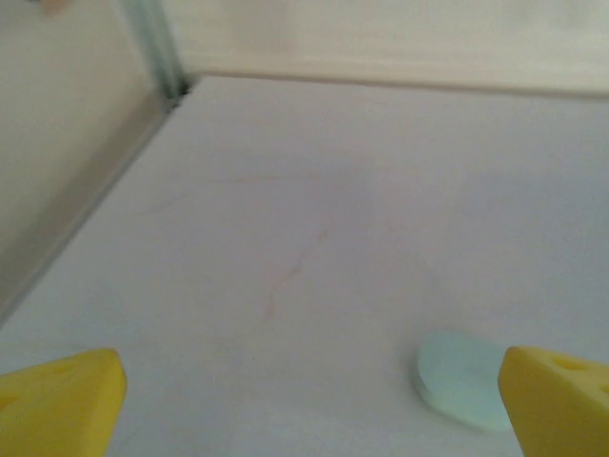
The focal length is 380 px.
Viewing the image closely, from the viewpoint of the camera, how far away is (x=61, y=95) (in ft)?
1.139

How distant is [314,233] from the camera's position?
0.293 metres

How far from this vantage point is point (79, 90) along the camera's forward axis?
0.367 meters

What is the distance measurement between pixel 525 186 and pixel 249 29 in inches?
13.20

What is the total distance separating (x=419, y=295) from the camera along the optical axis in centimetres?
25.2

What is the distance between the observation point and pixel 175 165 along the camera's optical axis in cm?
36.1

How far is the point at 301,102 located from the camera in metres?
0.415

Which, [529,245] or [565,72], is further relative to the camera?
[565,72]

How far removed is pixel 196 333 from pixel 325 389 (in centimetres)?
9.2

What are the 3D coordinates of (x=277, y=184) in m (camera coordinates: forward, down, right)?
(0.333, -0.038, -0.025)

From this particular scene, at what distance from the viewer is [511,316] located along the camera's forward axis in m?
0.237

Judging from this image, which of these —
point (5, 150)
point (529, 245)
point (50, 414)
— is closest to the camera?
point (50, 414)

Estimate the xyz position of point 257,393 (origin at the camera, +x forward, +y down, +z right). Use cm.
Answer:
(21.8, 9.8, -2.8)

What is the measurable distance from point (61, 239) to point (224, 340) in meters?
0.207

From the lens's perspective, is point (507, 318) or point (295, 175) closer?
point (507, 318)

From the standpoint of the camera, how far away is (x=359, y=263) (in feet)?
0.893

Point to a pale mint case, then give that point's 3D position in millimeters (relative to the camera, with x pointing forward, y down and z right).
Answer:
(461, 388), at (211, 92, 89)

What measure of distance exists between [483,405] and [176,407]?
174mm
